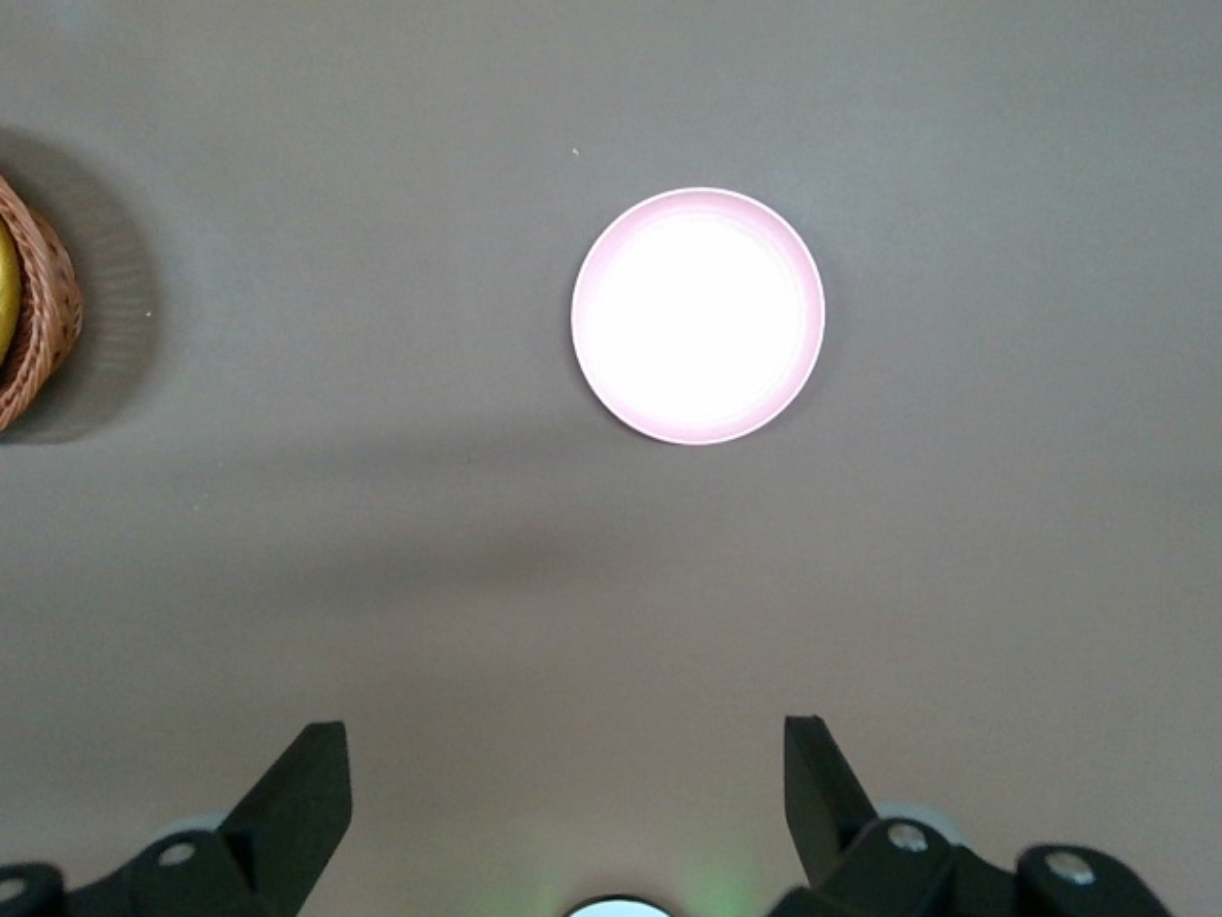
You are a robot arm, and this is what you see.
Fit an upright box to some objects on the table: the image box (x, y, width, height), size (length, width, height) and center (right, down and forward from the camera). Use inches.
- pink plate: [571, 187, 254, 258], [7.6, 7.6, 0.6], [2.7, -4.4, 23.3] in

